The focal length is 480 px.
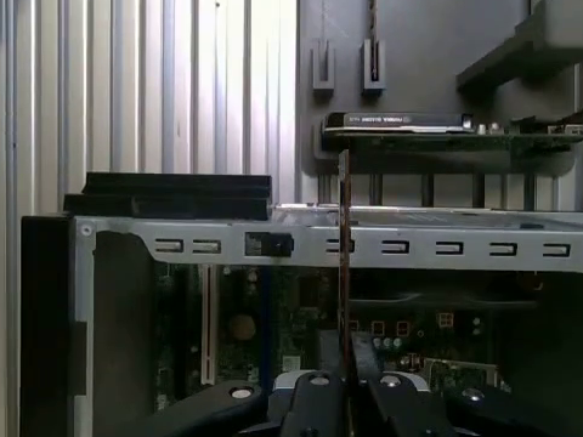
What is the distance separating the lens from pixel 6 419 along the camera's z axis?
377 mm

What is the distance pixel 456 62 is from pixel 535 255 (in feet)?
0.670

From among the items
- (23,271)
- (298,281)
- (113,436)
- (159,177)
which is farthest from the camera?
(298,281)

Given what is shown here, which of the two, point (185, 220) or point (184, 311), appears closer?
point (185, 220)

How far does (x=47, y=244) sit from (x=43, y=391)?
0.061 meters

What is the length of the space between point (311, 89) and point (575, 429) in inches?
11.68

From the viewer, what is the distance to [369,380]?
0.121 meters

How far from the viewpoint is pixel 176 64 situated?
0.358m

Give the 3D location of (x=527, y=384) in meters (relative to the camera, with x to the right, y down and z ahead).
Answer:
(0.152, 0.107, 0.305)

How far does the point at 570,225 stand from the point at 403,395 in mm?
167

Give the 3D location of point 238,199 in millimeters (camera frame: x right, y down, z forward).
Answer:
(-23, -8, 213)

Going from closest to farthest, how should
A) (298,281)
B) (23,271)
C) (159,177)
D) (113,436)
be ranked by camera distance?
(113,436), (23,271), (159,177), (298,281)

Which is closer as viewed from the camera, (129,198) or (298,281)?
(129,198)

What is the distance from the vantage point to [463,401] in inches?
4.26

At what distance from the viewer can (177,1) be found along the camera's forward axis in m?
0.355

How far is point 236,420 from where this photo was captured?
0.342 ft

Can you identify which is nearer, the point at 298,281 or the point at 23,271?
the point at 23,271

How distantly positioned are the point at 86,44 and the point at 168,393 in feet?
0.877

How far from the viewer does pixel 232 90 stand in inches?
14.10

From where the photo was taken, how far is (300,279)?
0.354 metres

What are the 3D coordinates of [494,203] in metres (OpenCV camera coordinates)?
(0.155, -0.012, 0.360)

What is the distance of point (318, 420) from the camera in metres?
0.097

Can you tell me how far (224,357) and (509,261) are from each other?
0.762 feet
